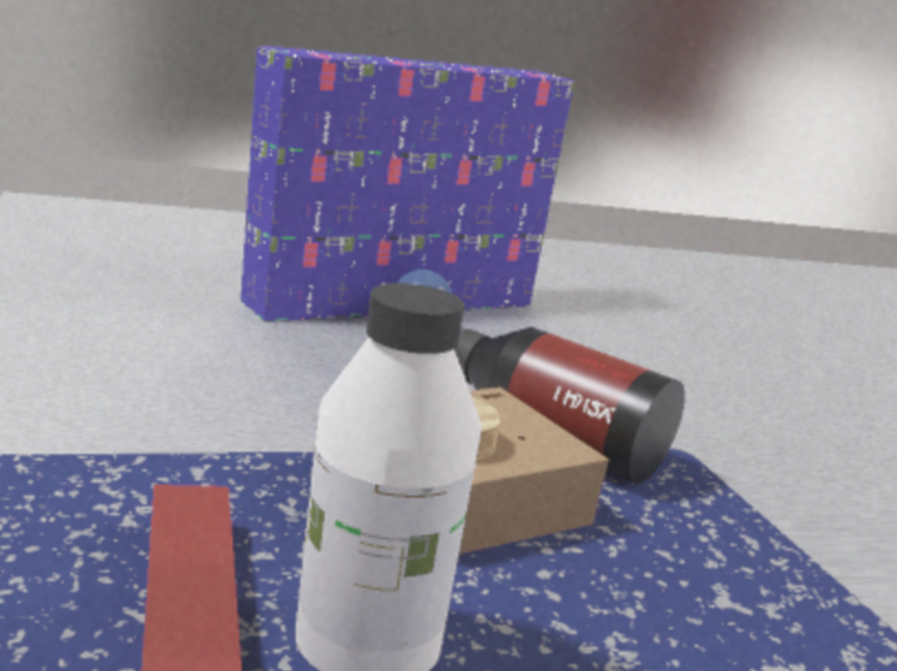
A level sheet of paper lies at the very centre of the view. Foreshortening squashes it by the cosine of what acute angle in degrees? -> 71 degrees.
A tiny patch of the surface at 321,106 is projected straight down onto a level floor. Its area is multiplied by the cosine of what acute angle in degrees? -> 90 degrees.
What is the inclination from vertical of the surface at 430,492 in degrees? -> 1 degree.
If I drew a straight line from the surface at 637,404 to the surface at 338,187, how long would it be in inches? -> 10.6in.
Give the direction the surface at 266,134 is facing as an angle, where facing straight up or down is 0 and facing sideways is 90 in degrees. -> 90 degrees.
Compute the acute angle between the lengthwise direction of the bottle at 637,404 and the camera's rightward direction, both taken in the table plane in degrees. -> 37 degrees.
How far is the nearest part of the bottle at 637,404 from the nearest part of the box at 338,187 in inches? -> 5.5in.
